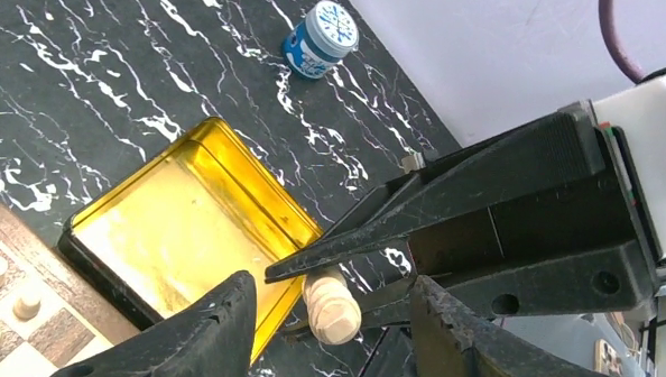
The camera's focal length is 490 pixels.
I need to know which of the point at (408, 231) and the point at (36, 144) is farther from the camera.
Answer: the point at (36, 144)
How far from the camera would you say the point at (363, 351) is? A rough figure will do.
Answer: 504 millimeters
From the camera, how far is the point at (232, 343)? A rough figure will do.
Answer: 107 millimeters
Tell me how far it is between the point at (348, 126) and the point at (408, 231). A rough figure will do.
Answer: 464 millimeters
Need the farther of the point at (348, 126) and the point at (64, 14) from the camera.
Answer: the point at (348, 126)
